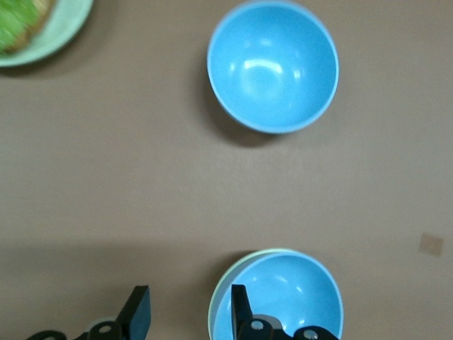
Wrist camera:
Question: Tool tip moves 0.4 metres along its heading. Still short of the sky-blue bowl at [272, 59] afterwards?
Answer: Nope

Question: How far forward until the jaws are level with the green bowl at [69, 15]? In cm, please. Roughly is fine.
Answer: 18 centimetres

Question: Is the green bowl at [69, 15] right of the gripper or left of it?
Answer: Left

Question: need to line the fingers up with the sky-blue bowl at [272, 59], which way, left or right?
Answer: Right

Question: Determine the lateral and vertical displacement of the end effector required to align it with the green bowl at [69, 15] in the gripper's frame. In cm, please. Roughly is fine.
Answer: Left by 14 centimetres, then up by 24 centimetres

